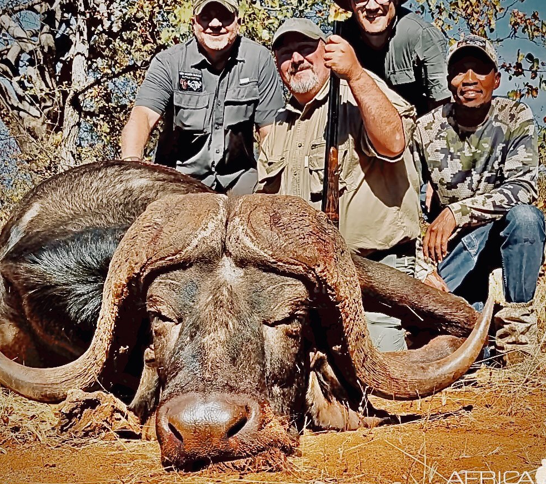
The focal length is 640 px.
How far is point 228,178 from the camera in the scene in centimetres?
596

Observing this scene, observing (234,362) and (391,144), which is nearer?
(234,362)

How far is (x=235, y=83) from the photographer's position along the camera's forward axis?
5.97m

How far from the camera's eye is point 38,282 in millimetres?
3543

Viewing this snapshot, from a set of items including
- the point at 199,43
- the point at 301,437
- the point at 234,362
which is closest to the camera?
the point at 234,362

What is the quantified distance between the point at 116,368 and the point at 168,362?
66cm

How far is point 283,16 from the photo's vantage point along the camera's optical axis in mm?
7427

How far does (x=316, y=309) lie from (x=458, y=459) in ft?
2.82

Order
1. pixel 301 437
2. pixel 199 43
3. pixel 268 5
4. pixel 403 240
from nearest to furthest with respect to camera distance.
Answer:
1. pixel 301 437
2. pixel 403 240
3. pixel 199 43
4. pixel 268 5

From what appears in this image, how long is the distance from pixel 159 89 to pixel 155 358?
3.55m

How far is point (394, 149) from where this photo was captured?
4.04m

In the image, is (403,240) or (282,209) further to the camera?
(403,240)

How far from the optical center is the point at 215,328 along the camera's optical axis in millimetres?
2540

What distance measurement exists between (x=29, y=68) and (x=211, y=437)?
27.3 feet

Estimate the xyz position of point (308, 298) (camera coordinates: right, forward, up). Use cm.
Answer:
(16, 280, -25)

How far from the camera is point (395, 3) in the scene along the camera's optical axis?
5198 mm

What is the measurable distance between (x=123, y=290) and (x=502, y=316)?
2597 millimetres

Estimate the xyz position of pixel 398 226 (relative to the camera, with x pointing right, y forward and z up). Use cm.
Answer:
(86, 443, 11)

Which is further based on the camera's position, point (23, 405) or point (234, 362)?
point (23, 405)

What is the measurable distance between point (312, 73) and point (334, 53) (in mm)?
869

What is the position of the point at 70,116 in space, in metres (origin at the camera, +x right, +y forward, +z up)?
(-2.86, 9.03, 1.77)

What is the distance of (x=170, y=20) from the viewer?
24.3 ft

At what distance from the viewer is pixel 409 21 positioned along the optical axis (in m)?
5.13
